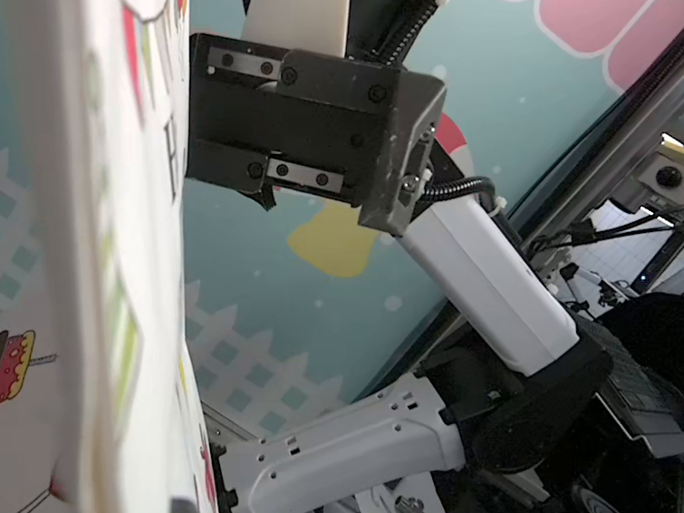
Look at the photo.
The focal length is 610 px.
Ranking the surface at 117,421 and the surface at 682,67 by distance from the camera, which comes out farther?
surface at 682,67
When you look at this photo, can you tell me which of the two, the surface at 430,510 or the surface at 443,448, is positioned farther away from the camera that took it?
surface at 430,510
What's the depth of the surface at 308,100 in this frame? Report lengths in inches. Just the number.
11.3
Quick one: depth of the surface at 282,4? Report lengths in inches. Just the number.
11.0
Depth estimate for the surface at 332,256, please. Report lengths in inches. Just the number.
32.0
I want to know how far the surface at 282,4 is from the surface at 308,100. Report lengths in inches. Just the number.
1.7
